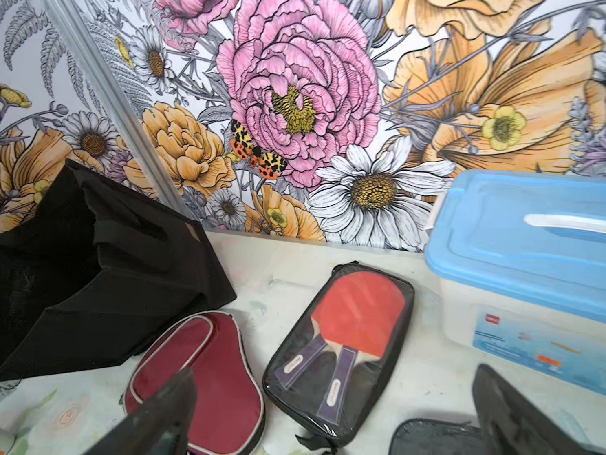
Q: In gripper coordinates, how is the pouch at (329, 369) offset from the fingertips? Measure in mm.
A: left by 6 millimeters / down by 292 millimeters / forward by 221 millimeters
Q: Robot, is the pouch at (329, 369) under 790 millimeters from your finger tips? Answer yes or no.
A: yes
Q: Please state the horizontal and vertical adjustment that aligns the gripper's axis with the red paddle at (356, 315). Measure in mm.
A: right by 41 millimeters / down by 270 millimeters
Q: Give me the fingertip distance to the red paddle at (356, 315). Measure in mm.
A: about 410 millimeters
